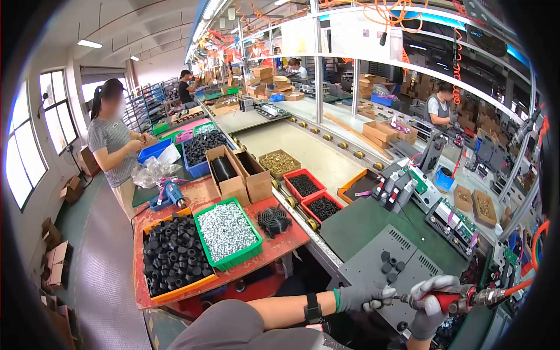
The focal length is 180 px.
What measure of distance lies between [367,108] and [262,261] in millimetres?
1911

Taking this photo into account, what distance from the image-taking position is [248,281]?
0.816 meters

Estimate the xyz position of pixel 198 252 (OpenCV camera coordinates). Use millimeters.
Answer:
(-267, 256, 500)

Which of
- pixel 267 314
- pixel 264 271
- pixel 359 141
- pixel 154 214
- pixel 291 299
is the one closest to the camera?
pixel 267 314

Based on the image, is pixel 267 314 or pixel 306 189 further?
pixel 306 189

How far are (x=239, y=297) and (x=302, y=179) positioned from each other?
711mm

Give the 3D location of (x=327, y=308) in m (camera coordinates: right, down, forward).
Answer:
(0.102, 0.288, 0.296)

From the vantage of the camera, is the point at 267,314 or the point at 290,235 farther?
the point at 290,235

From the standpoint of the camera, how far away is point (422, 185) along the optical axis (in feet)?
1.893

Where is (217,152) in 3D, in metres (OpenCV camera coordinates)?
(-0.317, -0.114, 0.874)

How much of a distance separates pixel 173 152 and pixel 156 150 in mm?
184

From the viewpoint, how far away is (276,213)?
597 mm

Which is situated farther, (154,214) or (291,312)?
(154,214)

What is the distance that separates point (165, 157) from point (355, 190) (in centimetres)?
118.3

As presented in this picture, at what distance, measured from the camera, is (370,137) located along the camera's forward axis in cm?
103.0

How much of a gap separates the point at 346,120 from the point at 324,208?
1087 millimetres

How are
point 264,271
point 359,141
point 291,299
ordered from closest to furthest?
point 291,299 < point 264,271 < point 359,141

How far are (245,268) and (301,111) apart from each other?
1.403 meters

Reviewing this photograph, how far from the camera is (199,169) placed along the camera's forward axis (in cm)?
84.9

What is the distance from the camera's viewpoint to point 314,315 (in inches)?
11.24

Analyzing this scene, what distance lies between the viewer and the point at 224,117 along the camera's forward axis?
162.5cm

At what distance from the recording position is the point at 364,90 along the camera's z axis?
1.934 metres

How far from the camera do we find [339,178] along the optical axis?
36.29 inches
